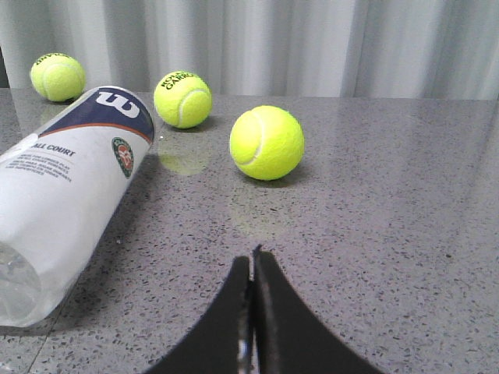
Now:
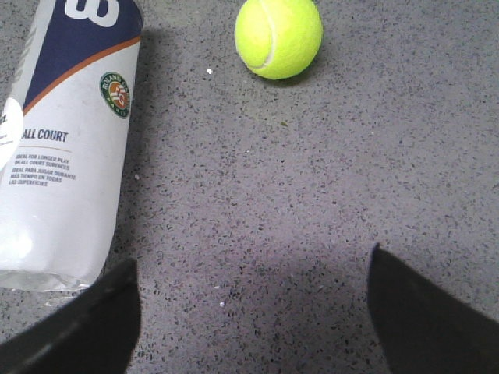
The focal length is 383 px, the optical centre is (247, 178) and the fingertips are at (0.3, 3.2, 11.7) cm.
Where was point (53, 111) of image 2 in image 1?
[66, 139]
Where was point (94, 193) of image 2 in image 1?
[84, 201]
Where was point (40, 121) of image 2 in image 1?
[53, 141]
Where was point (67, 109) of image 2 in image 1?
[79, 141]
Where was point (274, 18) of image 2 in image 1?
[264, 119]
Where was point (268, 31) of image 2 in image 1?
[258, 128]
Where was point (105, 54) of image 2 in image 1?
[122, 127]
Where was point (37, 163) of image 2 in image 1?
[39, 160]
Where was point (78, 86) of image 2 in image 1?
[93, 133]
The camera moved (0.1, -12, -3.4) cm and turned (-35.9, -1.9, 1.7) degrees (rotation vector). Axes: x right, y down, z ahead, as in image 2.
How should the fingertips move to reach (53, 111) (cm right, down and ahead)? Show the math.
Same point in image 1: (66, 139)
Lens distortion: small
Without the rotation = (66, 139) rotated by (35.9, 1.9, -1.7) degrees = (21, -151)
Shift in y = -151 - 111 = -262 px
Pixels from centre = -151 - 178 = -329 px
Depth = (focal length · move down - pixels from centre · move ahead) / shift = (383 · (-12) - (-329) · (-3.4)) / (-262) = (-4596 - 1118.6) / (-262) = -5714.6 / (-262) = 21.8 cm
Right of the camera ≈ -10.9 cm
Down from the camera ≈ -3.7 cm
Offset = (right, down, depth) - fingertips = (-10.9, -3.7, 21.8) - (0.3, 3.2, 11.7) = (-11.2, -6.9, 10.1) cm
Between the fingers? no
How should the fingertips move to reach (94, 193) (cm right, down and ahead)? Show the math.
Same point in image 1: (84, 201)
Lens distortion: small
Without the rotation = (84, 201) rotated by (35.9, 1.9, -1.7) degrees = (69, -58)
Shift in y = -58 - 193 = -251 px
Pixels from centre = -58 - 178 = -236 px
Depth = (focal length · move down - pixels from centre · move ahead) / shift = (383 · (-12) - (-236) · (-3.4)) / (-251) = (-4596 - 802.4) / (-251) = -5398.4 / (-251) = 21.5 cm
Right of the camera = (x - centre x) · depth / focal length = (94 - 247) · 21.5 / 383 = -8.6 cm
Down from the camera = (y - centre y) · depth / focal length = (193 - 178) · 21.5 / 383 = 0.8 cm
Offset = (right, down, depth) - fingertips = (-8.6, 0.8, 21.5) - (0.3, 3.2, 11.7) = (-8.9, -2.4, 9.8) cm
Between the fingers? no
